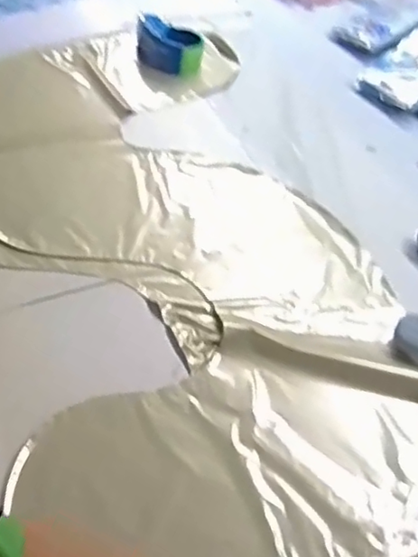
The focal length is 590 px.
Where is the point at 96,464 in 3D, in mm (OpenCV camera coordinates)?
(-128, 209, 667)

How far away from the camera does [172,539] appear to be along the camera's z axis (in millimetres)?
632

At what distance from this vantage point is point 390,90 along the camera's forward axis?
124.7 centimetres

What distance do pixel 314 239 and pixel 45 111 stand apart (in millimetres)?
559

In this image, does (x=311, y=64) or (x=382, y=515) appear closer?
(x=382, y=515)

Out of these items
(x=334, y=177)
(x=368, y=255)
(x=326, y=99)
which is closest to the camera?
(x=368, y=255)

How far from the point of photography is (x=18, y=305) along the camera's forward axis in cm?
78.9

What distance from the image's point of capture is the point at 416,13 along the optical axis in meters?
1.417

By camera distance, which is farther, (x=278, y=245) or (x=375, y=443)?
(x=278, y=245)

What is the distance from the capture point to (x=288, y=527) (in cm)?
64.4

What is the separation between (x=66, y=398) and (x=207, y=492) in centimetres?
19.9

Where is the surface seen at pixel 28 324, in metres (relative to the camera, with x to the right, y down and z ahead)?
(-0.240, 0.061, 0.771)

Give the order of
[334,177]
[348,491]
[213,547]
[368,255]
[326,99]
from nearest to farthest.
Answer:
[213,547] → [348,491] → [368,255] → [334,177] → [326,99]

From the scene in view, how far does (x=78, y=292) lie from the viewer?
0.815 m

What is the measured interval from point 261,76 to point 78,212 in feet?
1.967

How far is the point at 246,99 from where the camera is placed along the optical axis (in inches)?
47.80

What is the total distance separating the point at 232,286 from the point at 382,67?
2.357 feet

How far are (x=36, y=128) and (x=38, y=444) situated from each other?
62.8 centimetres

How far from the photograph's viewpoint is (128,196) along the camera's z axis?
96.6 centimetres

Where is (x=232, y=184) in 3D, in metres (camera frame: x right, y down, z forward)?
(0.039, -0.164, 1.030)

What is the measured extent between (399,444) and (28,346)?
47.0cm

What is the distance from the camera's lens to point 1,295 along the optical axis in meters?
0.796
